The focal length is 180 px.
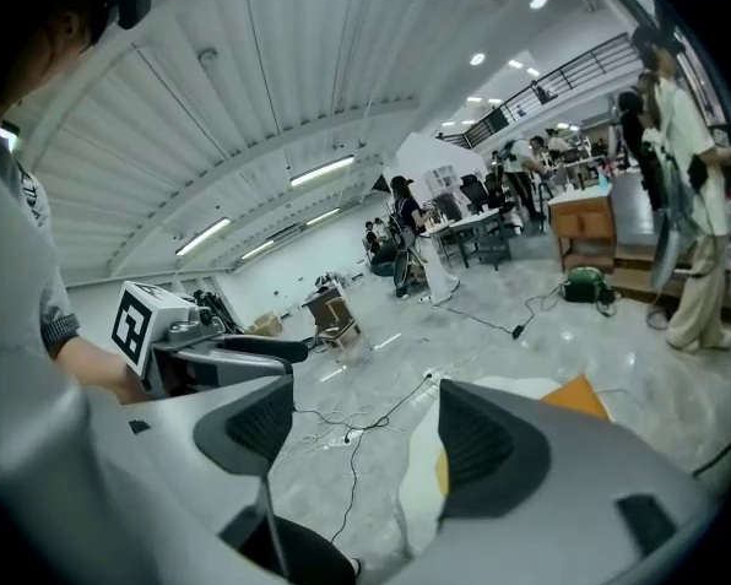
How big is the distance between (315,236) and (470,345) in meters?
4.100

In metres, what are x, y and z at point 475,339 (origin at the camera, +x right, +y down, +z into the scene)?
(0.886, 0.376, 1.356)

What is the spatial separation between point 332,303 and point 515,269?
90.79 inches

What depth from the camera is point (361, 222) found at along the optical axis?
4.465m

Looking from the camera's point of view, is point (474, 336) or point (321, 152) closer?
point (474, 336)

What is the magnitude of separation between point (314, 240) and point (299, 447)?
4.166m

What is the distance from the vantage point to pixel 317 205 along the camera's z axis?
425.2cm

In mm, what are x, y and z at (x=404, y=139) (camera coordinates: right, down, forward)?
(803, -3131, 3124)

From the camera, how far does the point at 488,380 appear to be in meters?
0.730

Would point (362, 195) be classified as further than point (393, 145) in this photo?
Yes

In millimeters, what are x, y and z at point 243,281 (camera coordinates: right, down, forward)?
(-3180, -288, 4315)

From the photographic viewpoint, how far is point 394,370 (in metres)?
1.513

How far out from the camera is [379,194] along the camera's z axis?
4.384 metres

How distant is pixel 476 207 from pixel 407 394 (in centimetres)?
265.4

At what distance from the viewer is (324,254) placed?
4.492m

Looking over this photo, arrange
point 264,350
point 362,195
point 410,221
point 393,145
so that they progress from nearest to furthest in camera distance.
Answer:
point 264,350 → point 410,221 → point 393,145 → point 362,195

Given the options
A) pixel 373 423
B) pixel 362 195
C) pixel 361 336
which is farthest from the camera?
pixel 362 195

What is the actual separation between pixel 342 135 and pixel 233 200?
212.1cm

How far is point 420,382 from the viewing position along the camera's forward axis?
1.266 meters

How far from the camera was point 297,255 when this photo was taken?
4.401m

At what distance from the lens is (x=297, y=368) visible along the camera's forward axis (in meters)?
2.424

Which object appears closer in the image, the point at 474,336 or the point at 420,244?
the point at 474,336

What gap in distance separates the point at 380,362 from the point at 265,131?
282.2 cm
